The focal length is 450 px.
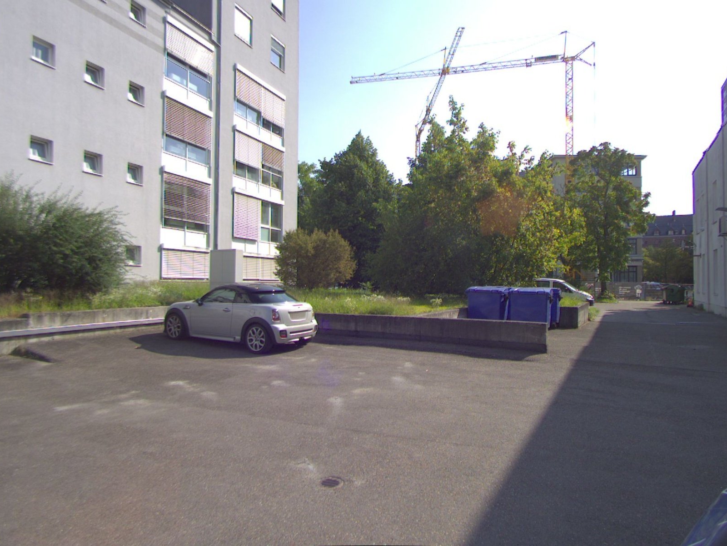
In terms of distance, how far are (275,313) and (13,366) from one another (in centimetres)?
435

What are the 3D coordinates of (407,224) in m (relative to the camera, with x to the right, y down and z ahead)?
(1.88, -1.98, 19.23)

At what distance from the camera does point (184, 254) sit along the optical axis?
65.1ft

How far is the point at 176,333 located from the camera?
34.2 feet

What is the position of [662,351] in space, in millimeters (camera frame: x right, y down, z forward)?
(6438, 1637, 9568)

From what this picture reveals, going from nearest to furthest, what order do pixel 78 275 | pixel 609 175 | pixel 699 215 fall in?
pixel 78 275, pixel 699 215, pixel 609 175

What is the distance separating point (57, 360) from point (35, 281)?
11.1ft

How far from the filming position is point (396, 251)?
63.3ft

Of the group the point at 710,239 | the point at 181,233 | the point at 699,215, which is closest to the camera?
the point at 181,233

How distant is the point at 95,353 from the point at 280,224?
18.6m

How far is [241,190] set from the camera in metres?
23.3

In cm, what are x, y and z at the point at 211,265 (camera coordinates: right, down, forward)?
(-469, -23, 1412)

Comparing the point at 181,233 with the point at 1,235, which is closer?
the point at 1,235

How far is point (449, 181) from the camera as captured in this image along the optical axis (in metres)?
18.9

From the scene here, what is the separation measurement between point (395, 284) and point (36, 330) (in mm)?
13662

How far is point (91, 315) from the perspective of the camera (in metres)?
10.3

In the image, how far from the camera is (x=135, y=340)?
32.4 ft

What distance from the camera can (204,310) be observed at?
10.0 meters

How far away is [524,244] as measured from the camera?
19055mm

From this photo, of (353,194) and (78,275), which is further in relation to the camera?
(353,194)

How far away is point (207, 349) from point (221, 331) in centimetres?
52

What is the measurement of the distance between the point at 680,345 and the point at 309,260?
1473cm
